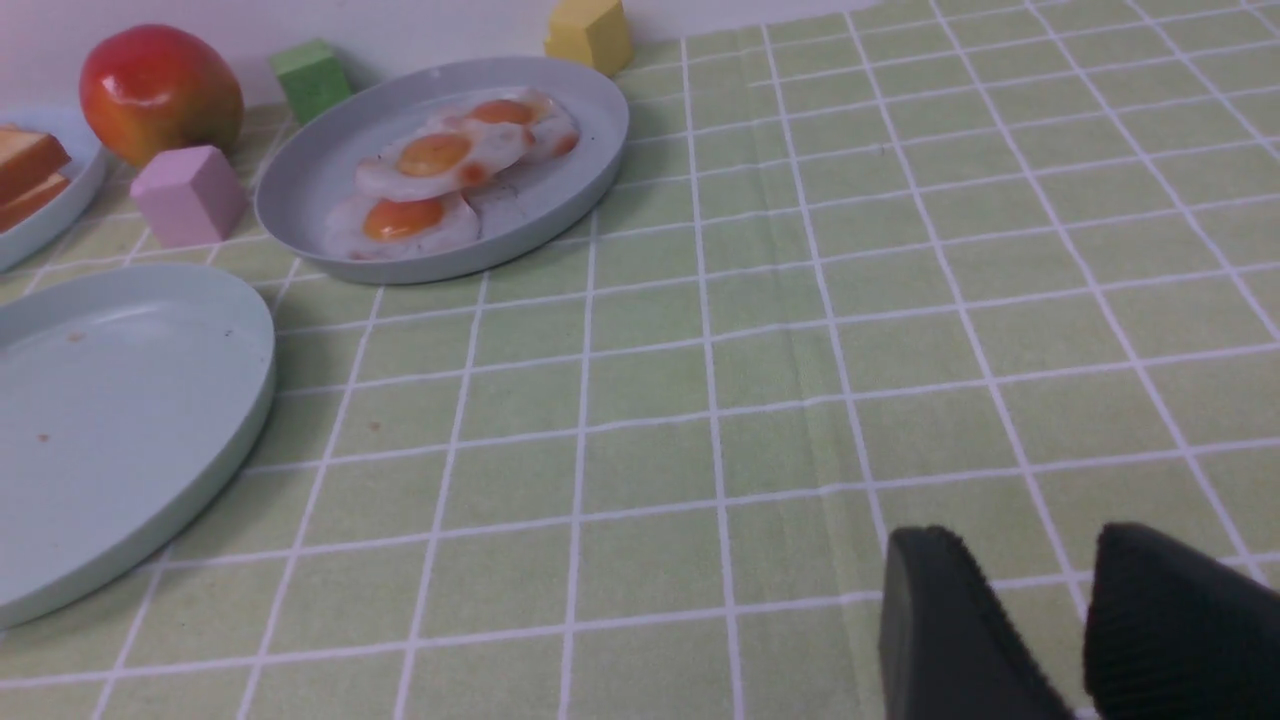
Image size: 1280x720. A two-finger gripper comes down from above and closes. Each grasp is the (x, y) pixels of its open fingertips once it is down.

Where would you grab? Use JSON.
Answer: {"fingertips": [[526, 212], [541, 283]]}

